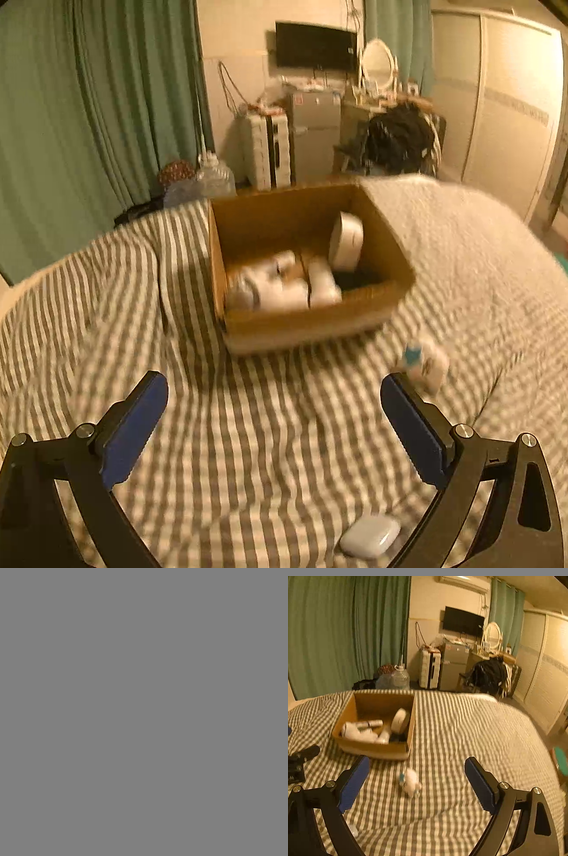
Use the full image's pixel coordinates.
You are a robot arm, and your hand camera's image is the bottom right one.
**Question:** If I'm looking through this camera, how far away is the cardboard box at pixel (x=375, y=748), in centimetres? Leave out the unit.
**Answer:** 32

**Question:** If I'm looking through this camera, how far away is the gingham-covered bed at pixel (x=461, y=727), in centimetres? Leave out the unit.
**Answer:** 51

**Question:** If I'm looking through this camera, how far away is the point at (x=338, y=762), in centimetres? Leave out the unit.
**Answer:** 33

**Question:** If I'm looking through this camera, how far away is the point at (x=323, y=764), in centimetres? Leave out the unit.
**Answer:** 30

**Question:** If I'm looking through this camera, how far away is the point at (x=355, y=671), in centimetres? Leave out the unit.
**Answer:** 201

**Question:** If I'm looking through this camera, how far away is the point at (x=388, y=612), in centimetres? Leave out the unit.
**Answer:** 166

